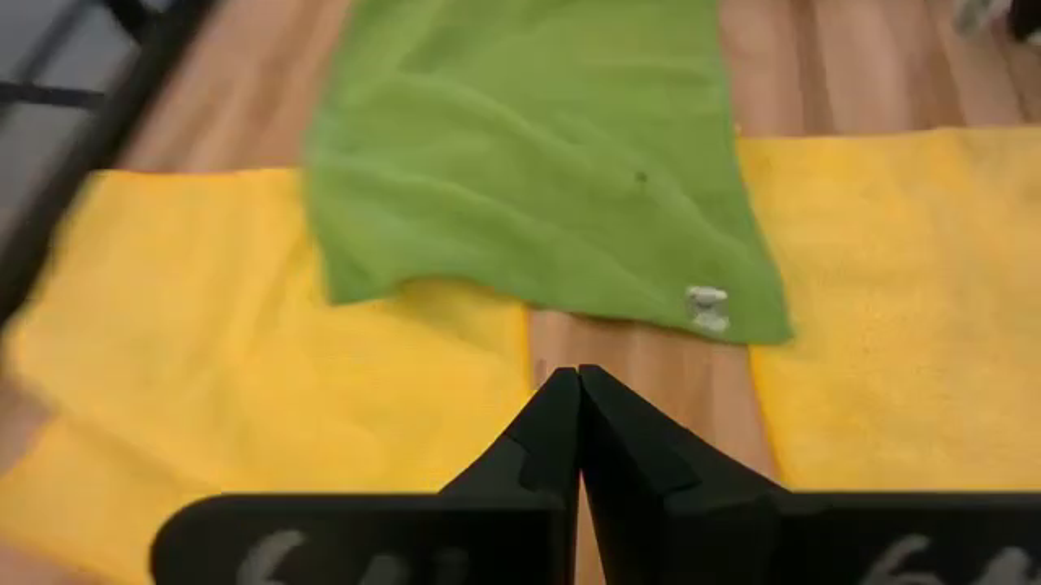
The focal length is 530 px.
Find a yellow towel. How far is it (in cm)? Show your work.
Pixel: (262, 389)
Edges: (20, 376), (527, 376)
Apparent span = 527 − 20 = 507 px
Actual span ≈ 28.4 cm
Depth = focal length × actual span / apparent span = 530 × 28.4 / 507 = 29.7 cm
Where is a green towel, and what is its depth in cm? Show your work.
Pixel: (522, 163)
Edges: (306, 171), (737, 171)
Apparent span = 737 − 306 = 431 px
Actual span ≈ 27.4 cm
Depth = focal length × actual span / apparent span = 530 × 27.4 / 431 = 33.7 cm
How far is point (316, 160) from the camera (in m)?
0.340
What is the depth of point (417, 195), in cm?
31.7
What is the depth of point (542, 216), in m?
0.314
